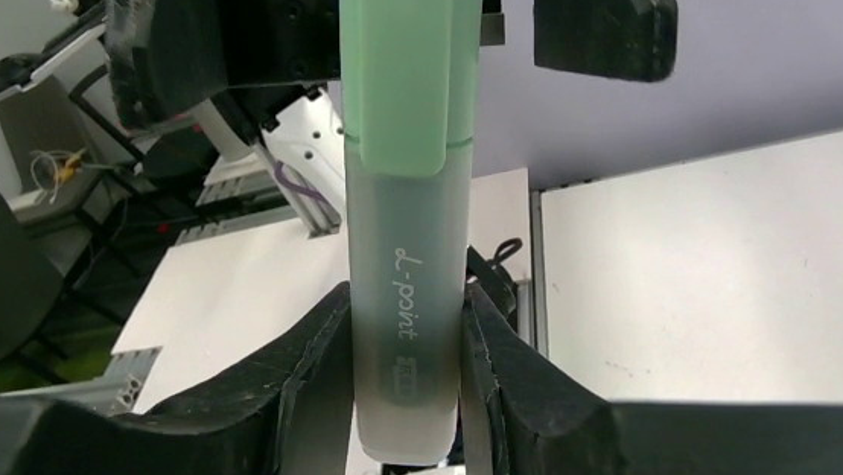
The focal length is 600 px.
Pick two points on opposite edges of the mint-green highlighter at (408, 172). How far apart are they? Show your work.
Real size ~ 2.3 cm
Endpoints: (346, 172), (470, 172)
Size in pixels = 470 - 346 = 124 px
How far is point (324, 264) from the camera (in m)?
0.800
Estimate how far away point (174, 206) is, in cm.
277.8
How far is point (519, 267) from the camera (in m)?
0.671
